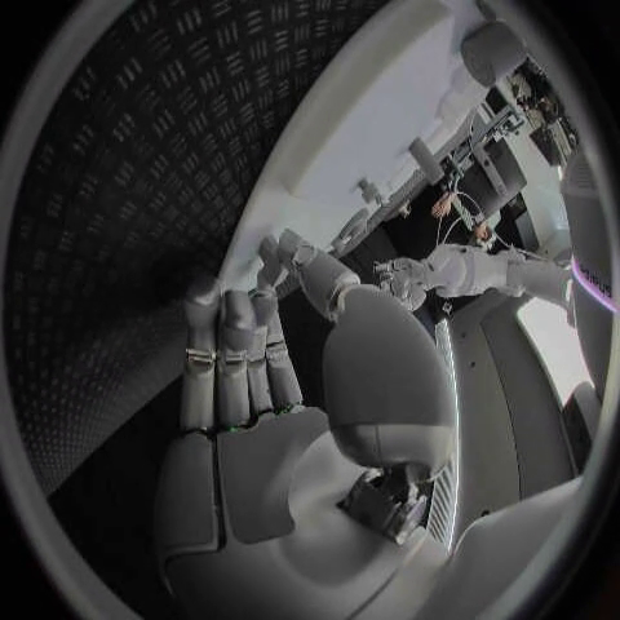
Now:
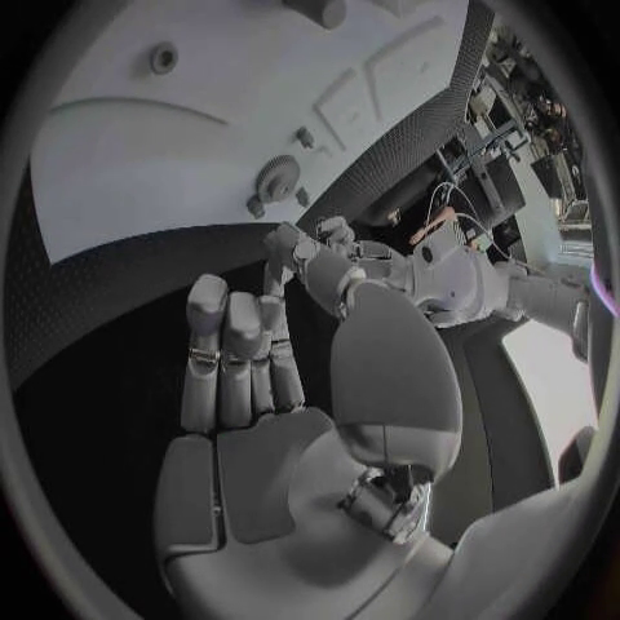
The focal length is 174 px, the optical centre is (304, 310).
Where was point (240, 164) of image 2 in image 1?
[341, 222]
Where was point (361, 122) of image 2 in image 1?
[406, 175]
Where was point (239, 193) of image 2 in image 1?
[331, 238]
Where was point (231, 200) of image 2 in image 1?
[325, 244]
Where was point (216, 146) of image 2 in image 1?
[337, 217]
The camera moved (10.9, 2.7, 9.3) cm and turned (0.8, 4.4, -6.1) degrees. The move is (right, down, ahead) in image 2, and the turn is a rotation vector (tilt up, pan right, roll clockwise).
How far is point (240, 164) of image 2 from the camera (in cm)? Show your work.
Same point in image 1: (341, 222)
Lens distortion: too large to triangulate
Depth by eye ≈ 14.6 cm
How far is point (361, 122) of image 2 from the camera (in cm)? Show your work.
Same point in image 1: (406, 175)
Lens distortion: too large to triangulate
Depth by eye ≈ 17.0 cm
